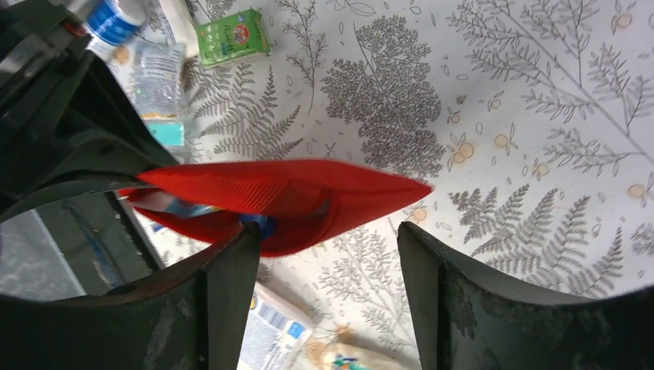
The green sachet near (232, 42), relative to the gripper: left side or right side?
Left
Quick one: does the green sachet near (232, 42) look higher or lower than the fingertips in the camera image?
Higher
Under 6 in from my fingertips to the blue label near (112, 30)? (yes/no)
No
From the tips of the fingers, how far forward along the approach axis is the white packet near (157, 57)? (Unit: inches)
7.9 in
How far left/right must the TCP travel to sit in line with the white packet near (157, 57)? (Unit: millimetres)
156 mm to the left
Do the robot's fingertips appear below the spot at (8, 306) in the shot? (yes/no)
No
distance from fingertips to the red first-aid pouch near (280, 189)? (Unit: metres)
0.030 m
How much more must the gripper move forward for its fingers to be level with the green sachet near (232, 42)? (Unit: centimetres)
18.6 cm
